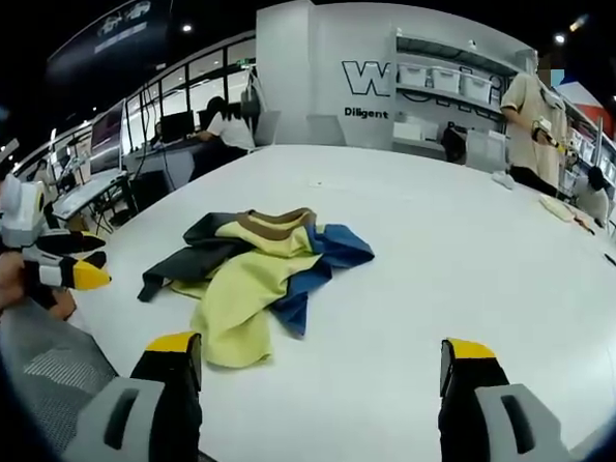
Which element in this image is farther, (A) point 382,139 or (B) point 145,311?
(A) point 382,139

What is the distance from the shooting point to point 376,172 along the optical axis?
0.677m

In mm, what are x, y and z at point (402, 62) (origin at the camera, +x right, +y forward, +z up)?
(865, 1465, 1611)

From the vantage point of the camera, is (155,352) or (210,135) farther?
(210,135)

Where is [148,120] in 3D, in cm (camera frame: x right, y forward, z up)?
(-378.4, 364.4, 264.4)

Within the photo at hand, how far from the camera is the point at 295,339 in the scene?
207 millimetres

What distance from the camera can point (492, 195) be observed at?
555 mm

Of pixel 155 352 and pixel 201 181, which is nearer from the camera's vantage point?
pixel 155 352

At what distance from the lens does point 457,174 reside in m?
0.724

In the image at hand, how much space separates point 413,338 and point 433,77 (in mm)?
2245

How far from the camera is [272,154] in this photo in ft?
3.135

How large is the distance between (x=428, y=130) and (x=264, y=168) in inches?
78.85

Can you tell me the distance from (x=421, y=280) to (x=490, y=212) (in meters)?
0.394

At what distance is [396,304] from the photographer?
237 millimetres

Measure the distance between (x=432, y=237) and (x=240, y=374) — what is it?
367mm

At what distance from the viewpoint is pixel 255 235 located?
0.301 metres

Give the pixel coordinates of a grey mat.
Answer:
[54,368]

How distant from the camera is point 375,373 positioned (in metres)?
0.167
